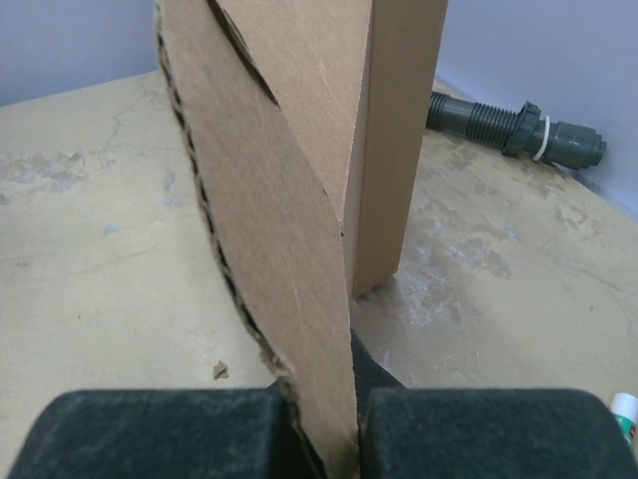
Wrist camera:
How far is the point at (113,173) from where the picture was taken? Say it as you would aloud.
Fifty-five centimetres
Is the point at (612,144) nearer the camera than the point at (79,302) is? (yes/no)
No
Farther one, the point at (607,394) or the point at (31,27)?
The point at (31,27)
